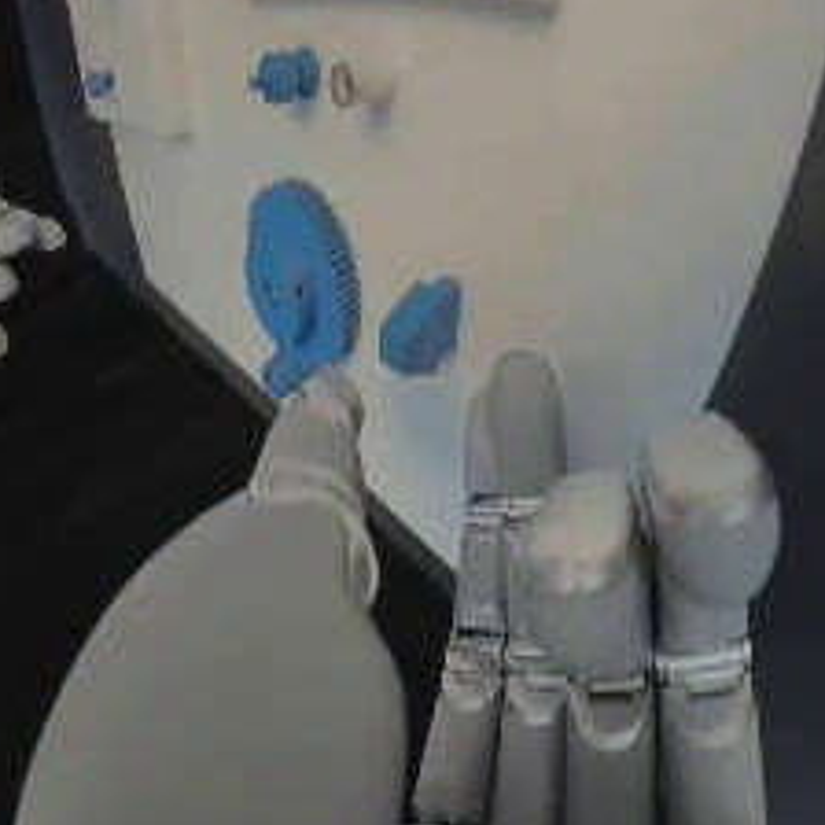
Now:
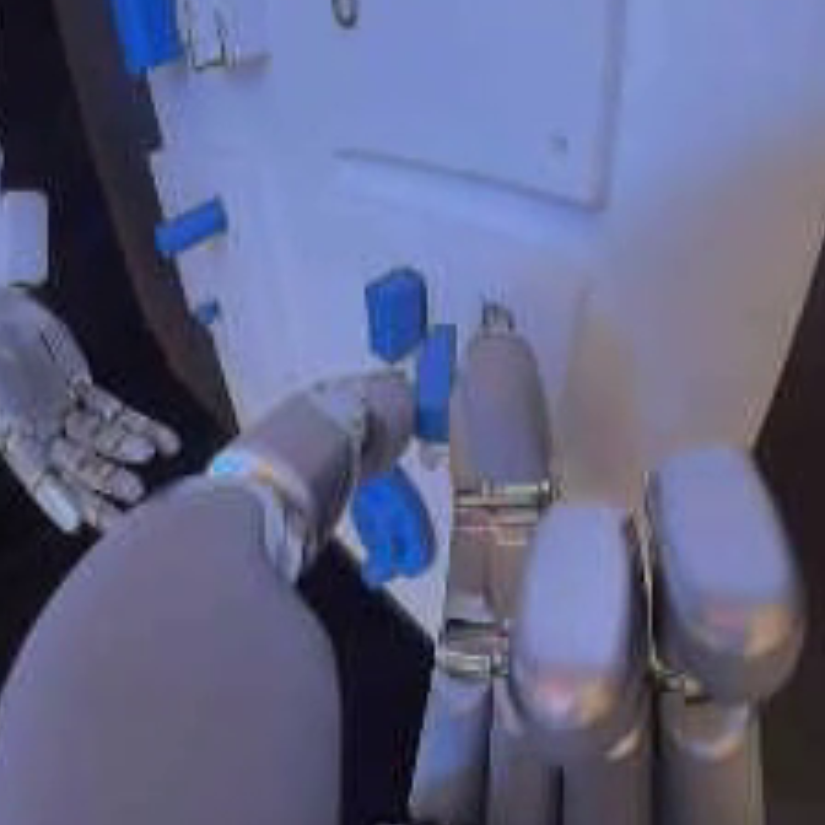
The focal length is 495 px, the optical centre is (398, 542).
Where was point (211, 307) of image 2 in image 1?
[106, 79]
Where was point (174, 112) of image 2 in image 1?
out of view
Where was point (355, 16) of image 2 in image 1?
out of view
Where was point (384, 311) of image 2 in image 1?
out of view
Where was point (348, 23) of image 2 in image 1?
out of view
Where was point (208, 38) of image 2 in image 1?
out of view
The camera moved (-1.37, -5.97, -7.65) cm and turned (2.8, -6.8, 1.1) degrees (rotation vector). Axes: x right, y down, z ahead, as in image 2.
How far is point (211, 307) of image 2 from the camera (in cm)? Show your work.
Same point in image 1: (106, 79)
Lens distortion: too large to triangulate
Estimated depth ≈ 30.0 cm
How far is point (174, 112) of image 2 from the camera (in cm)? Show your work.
Same point in image 1: out of view, so can't triangulate
Estimated depth ≈ 24.3 cm
